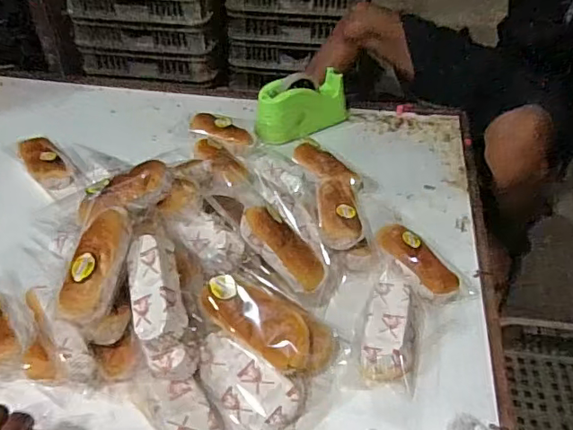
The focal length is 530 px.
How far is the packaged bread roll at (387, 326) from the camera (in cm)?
71.9
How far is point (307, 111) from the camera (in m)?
1.054
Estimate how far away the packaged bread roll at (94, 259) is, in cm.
66.2
